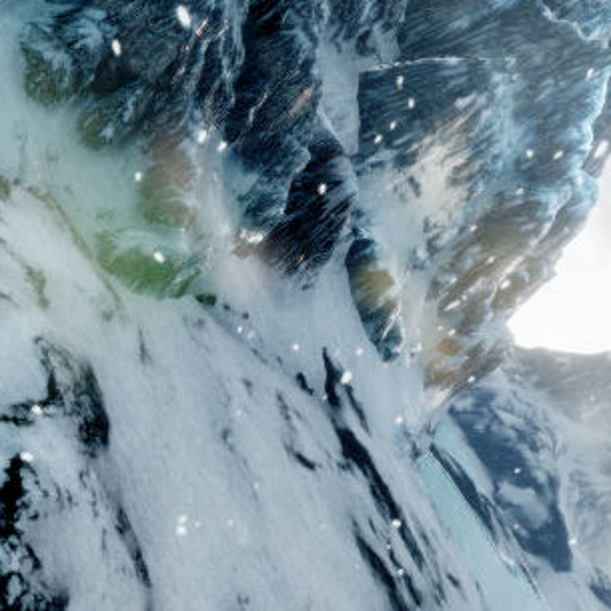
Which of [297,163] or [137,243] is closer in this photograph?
[137,243]

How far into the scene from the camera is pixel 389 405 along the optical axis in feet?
65.4

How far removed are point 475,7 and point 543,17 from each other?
3217mm

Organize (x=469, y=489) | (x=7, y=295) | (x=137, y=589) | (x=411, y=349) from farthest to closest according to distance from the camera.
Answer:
(x=469, y=489), (x=411, y=349), (x=7, y=295), (x=137, y=589)

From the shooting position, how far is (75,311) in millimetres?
6721

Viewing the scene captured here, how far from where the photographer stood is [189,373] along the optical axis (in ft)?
29.5

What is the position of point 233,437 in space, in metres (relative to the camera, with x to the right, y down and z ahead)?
(-0.97, 1.80, 8.97)

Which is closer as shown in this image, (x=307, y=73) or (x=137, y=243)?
(x=137, y=243)

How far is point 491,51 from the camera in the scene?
77.9 feet

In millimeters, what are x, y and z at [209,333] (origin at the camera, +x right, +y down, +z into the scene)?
(-1540, 429, 10514)

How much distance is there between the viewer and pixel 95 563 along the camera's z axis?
489cm

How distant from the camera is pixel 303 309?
14.9 m

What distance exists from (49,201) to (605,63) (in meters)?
23.5

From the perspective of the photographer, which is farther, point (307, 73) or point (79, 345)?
point (307, 73)

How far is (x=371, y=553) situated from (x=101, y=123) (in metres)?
8.15

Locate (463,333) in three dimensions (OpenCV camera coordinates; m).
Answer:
(6.42, 1.07, 25.65)

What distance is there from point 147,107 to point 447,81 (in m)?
14.7

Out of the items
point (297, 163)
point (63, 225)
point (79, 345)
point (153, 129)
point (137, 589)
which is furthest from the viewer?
point (297, 163)

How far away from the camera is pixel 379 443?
1713cm

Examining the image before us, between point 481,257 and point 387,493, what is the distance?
43.0ft

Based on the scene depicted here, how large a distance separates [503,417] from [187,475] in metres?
51.0

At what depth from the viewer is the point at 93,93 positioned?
26.5 ft

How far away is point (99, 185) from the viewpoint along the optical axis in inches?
325
